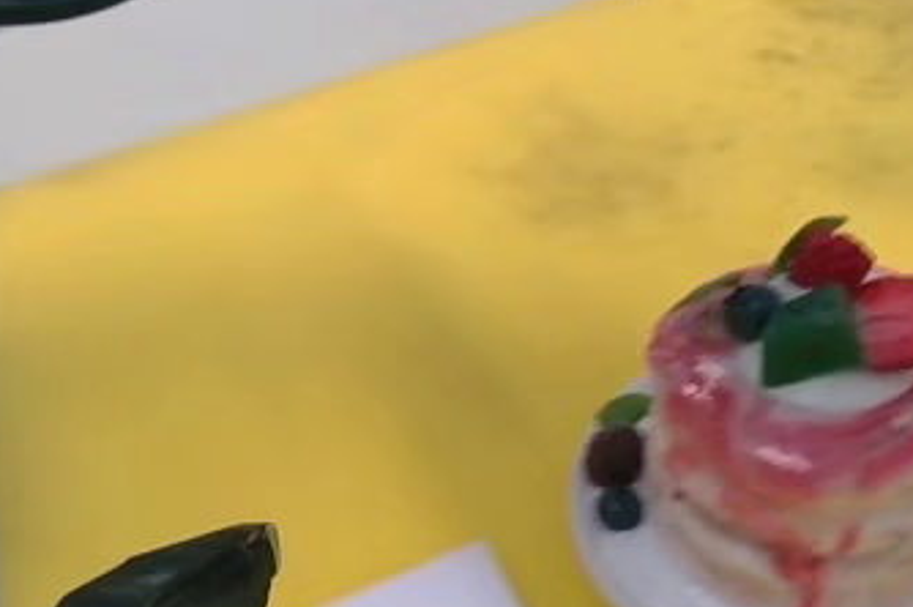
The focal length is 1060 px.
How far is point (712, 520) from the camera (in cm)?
25.8
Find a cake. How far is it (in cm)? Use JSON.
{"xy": [802, 457], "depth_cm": 23.2}
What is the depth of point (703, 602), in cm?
27.4
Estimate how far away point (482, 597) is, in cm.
29.7
